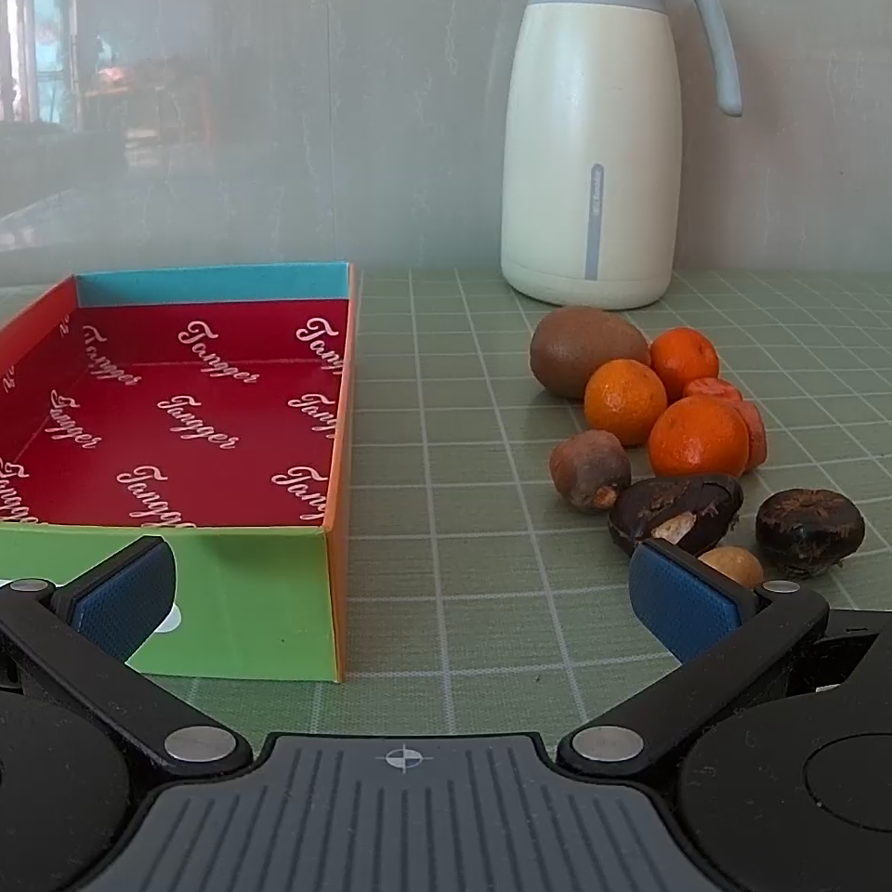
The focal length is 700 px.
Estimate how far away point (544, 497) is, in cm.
27.2
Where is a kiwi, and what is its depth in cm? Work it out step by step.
Location: (572, 340)
Opposite edges: (531, 373), (629, 322)
Size in the image = sqrt((629 - 531)**2 + (373 - 322)**2) = 110 px
Real size ~ 5.5 cm
Distance from the camera = focal length * real size / size in the image = 700 * 5.5 / 110 = 35.0 cm
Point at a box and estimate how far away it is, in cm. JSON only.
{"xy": [180, 407], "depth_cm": 33.8}
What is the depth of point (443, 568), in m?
0.234
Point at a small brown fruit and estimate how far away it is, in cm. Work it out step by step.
Location: (588, 465)
Opposite edges: (555, 488), (627, 456)
Size in the image = sqrt((627 - 555)**2 + (488 - 456)**2) = 79 px
Real size ~ 3.0 cm
Distance from the camera = focal length * real size / size in the image = 700 * 3.0 / 79 = 26.6 cm
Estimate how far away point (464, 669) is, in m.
0.191
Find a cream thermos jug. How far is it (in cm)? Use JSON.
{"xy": [593, 135], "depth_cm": 41.5}
